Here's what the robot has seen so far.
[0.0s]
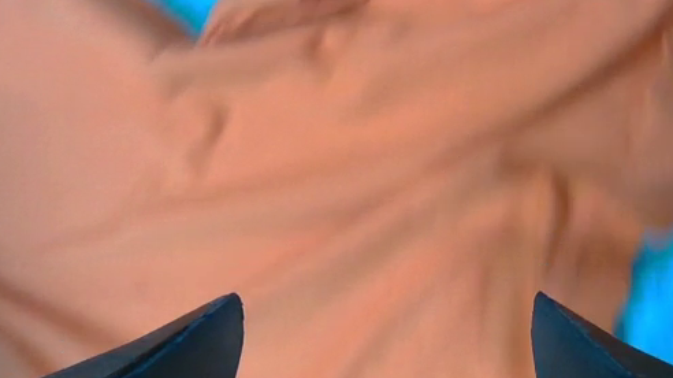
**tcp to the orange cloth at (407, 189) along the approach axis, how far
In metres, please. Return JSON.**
{"estimate_m": 0.083}

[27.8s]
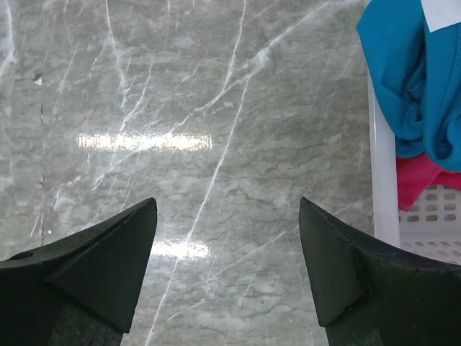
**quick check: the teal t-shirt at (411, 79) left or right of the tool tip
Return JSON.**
{"estimate": "right"}

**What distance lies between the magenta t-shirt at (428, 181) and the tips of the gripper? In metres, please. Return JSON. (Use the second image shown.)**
{"estimate_m": 0.134}

